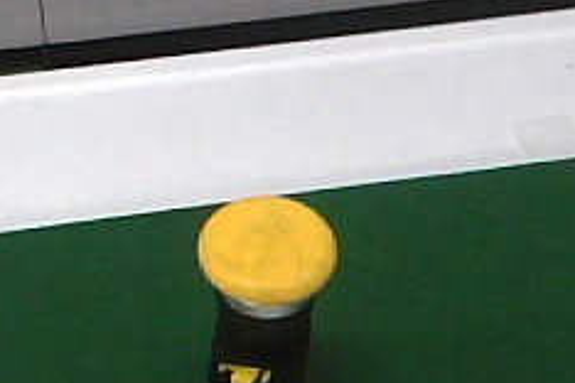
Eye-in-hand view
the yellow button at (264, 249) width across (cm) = 3.7
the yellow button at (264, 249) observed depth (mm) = 328
